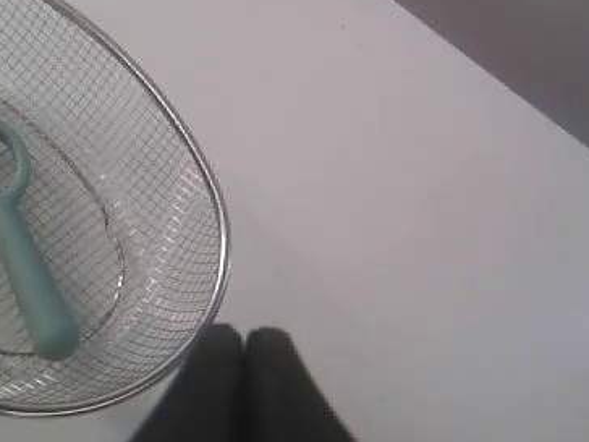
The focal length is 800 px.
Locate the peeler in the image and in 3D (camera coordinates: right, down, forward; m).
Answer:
(16, 238), at (-0.152, 0.010, 0.429)

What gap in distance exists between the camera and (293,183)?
0.546 metres

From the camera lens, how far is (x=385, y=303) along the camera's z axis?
0.529 meters

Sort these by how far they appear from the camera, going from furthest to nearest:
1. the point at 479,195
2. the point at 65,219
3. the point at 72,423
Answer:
1. the point at 479,195
2. the point at 65,219
3. the point at 72,423

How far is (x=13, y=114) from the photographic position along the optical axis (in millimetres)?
493

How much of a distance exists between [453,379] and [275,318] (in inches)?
4.79

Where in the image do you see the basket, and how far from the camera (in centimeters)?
(198,172), 45.8 centimeters

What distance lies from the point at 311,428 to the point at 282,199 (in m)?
0.450

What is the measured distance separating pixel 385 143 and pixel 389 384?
0.600 feet

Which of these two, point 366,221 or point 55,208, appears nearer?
point 55,208

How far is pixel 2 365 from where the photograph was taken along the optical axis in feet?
1.387

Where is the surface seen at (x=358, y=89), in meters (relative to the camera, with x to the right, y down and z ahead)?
(0.049, -0.100, 0.609)

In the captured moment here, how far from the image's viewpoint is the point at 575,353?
56.4 cm

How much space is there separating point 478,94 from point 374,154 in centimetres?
12.6

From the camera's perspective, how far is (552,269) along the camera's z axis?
0.594 meters

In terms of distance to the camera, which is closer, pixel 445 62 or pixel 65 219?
pixel 65 219

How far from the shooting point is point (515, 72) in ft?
3.432

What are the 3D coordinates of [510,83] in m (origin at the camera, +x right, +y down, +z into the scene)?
(0.282, -0.181, 1.061)

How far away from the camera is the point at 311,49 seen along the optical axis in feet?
2.009
